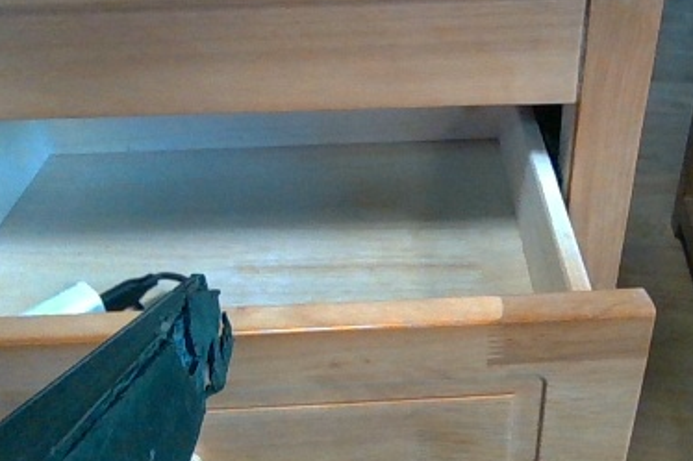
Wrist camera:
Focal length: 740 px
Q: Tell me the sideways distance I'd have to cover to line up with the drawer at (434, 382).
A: 1.1 cm to the left
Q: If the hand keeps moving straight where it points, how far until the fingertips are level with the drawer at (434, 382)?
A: 12.1 cm
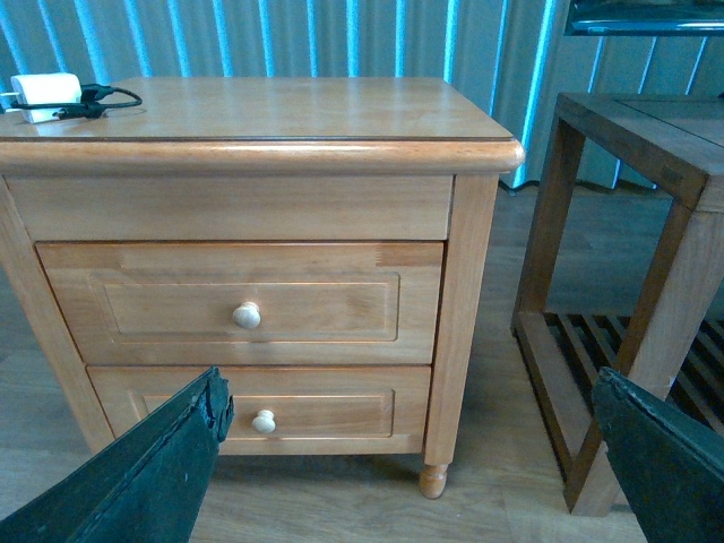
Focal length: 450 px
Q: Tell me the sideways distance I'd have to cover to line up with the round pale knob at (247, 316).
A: 11.7 cm to the left
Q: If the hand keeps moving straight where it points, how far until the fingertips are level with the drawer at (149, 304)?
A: 28.4 cm
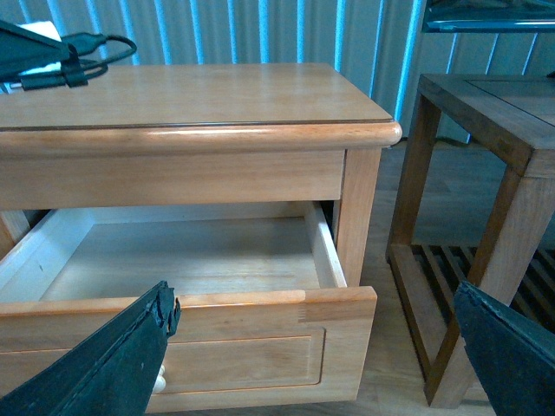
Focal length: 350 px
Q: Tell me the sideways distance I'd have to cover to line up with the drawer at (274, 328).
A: 1.1 cm to the left
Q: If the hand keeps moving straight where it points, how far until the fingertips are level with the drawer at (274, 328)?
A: 12.1 cm
